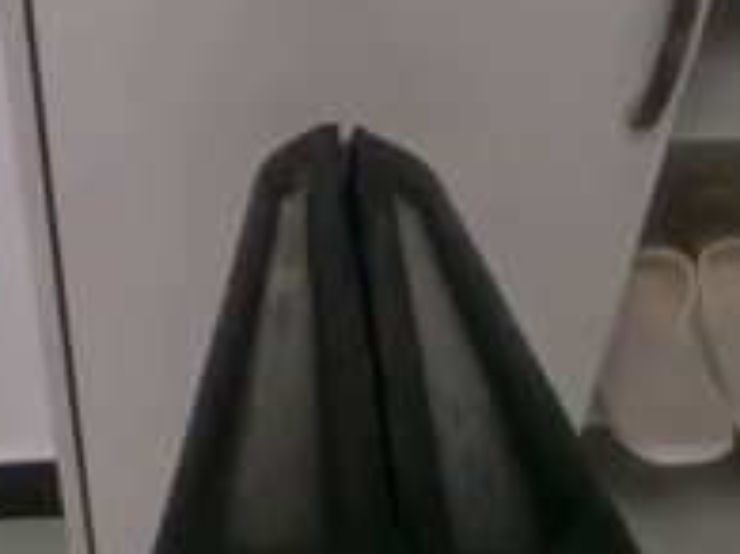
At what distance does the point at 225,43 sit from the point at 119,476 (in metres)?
0.258

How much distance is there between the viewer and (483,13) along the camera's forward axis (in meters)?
0.466

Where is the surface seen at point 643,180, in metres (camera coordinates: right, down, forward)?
(0.113, -0.041, 0.540)

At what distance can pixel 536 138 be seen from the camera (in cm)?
51.4

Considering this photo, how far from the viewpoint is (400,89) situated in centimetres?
48.2

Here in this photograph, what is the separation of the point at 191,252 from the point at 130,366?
0.073m

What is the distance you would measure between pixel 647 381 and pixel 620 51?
0.337 m

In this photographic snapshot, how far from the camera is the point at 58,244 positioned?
50.1 centimetres

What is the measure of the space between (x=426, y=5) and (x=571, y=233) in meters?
0.143

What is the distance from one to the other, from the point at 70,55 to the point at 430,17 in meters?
0.133

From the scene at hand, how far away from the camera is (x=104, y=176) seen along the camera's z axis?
48.3cm

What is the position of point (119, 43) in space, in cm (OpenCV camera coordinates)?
(-9.1, -8.4, 44.2)

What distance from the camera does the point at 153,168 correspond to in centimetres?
48.5

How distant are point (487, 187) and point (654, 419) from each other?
28.6cm

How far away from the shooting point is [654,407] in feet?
2.522

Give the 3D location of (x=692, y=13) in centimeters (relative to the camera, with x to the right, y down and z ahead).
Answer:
(11.8, -9.9, 47.4)

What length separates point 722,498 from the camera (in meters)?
1.015

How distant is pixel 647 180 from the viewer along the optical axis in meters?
0.541
